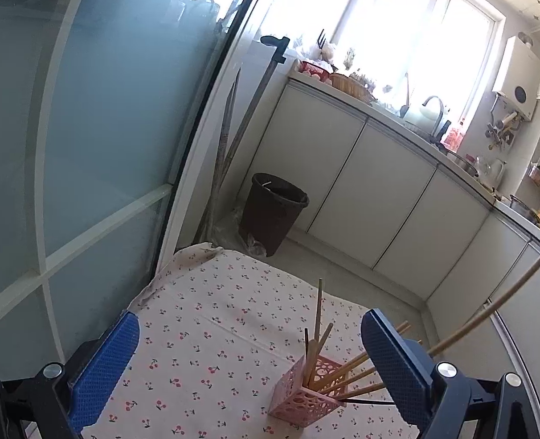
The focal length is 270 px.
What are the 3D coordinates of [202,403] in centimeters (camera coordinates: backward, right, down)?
(-31.1, -9.1, 25.5)

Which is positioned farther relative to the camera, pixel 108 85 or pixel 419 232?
pixel 419 232

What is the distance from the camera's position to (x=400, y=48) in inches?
58.31

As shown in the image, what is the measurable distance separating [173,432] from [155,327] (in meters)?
0.177

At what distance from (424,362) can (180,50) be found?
33.4 centimetres

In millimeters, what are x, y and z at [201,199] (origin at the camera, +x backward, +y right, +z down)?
(-897, -227, -69)

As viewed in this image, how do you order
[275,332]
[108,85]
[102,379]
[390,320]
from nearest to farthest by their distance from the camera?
[102,379], [108,85], [275,332], [390,320]

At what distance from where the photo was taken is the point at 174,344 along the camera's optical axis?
0.379 m

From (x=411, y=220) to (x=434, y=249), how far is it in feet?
0.711

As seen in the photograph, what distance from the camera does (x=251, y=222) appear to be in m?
1.133

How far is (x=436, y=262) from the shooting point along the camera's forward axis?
49.31 inches

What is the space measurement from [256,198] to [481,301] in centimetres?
108.4

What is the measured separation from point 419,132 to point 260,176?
40.30 inches

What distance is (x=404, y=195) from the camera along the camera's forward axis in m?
1.195

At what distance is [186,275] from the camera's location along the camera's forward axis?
531 mm

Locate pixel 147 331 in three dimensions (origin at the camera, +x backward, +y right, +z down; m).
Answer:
(-0.375, -0.191, 0.174)

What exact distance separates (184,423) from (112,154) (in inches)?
13.31

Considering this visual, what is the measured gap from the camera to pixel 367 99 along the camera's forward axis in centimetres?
122.3

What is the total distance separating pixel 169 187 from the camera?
40.8cm

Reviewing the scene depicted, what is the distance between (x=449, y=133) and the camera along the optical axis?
1.507 meters

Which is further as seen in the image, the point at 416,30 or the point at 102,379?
the point at 416,30

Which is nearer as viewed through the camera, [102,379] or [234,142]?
[102,379]

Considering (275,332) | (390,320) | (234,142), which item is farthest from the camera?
(390,320)
